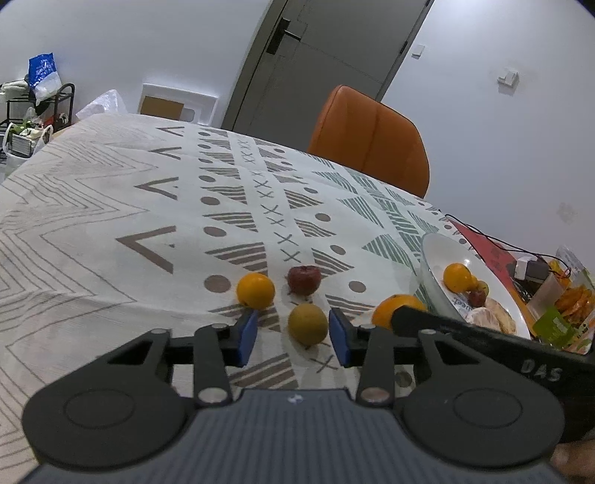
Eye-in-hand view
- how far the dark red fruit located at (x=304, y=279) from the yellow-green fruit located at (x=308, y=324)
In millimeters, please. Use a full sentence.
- The segment joining the dark red fruit located at (x=304, y=279) and the yellow-green fruit located at (x=308, y=324) has a length of 41 millimeters.
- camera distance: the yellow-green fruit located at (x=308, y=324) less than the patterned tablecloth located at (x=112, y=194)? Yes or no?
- yes
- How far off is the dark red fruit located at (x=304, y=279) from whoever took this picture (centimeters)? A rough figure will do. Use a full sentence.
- The distance from the camera to the dark red fruit located at (x=304, y=279) is 20 centimeters.
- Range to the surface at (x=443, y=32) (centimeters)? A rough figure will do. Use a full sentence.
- Relative to the camera, the surface at (x=443, y=32) sits at a depth of 106 centimeters.
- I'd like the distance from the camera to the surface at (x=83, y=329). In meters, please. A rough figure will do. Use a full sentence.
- The surface at (x=83, y=329) appears at a camera distance of 0.11 meters.
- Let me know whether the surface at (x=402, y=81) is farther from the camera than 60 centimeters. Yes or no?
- yes
